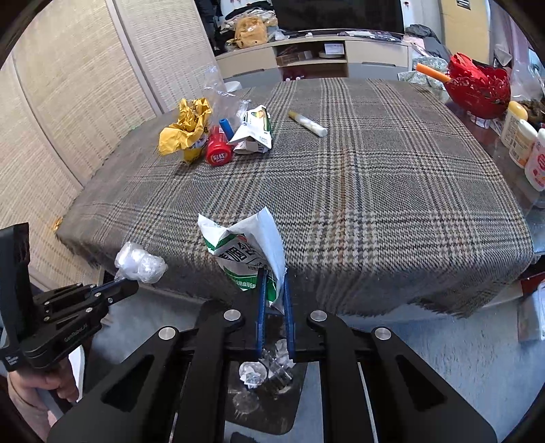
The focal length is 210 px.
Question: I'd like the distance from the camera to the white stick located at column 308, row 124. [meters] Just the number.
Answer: 0.286

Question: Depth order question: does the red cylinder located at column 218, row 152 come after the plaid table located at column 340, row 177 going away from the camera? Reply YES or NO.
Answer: YES

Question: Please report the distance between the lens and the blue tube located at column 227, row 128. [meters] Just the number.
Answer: 0.263

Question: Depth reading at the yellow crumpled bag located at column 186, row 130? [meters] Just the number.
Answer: 0.265

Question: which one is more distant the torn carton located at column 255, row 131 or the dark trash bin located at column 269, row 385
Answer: dark trash bin

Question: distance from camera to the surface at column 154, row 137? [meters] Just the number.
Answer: 0.462

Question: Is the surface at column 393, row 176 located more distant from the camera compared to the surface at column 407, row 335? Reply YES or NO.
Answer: NO

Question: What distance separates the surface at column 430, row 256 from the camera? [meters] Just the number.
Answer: 0.141

